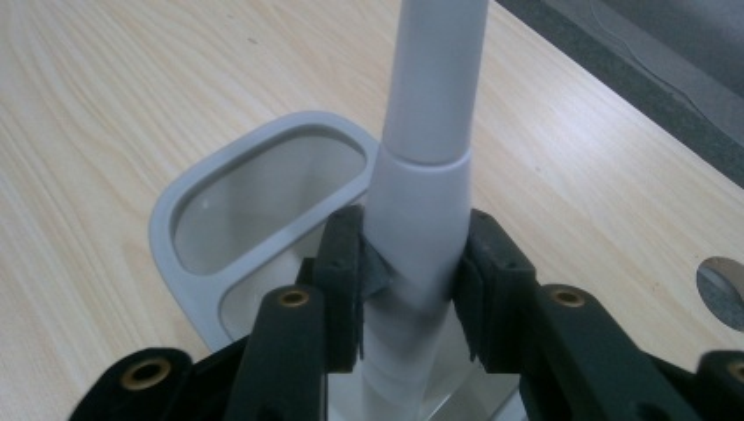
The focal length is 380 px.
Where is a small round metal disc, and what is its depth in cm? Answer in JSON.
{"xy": [720, 290], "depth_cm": 25.6}
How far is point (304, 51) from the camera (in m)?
0.295
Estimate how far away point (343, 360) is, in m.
0.075
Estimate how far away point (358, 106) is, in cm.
27.8
